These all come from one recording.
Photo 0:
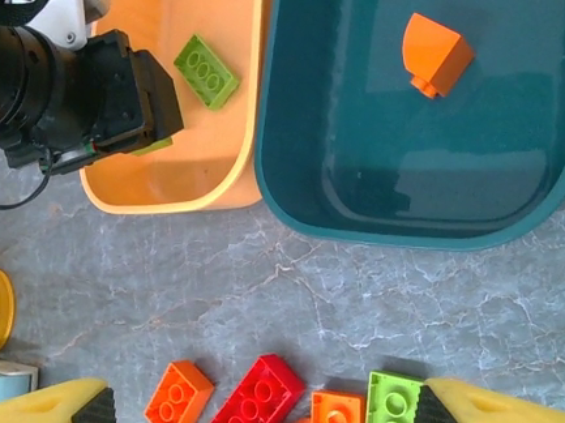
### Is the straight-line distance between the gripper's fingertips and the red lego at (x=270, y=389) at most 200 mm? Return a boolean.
false

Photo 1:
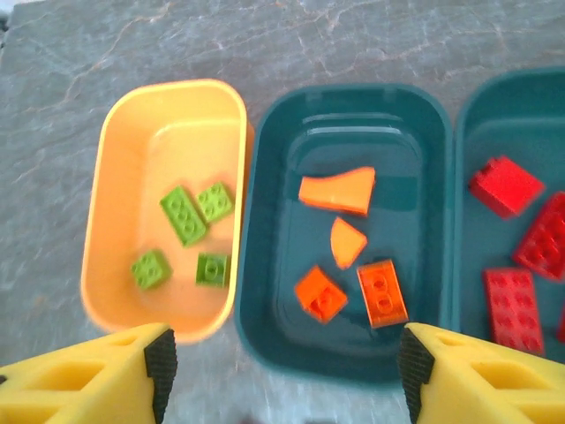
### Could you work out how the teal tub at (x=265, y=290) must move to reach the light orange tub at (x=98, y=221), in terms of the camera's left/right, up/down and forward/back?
left 171 mm; up 66 mm; forward 18 mm

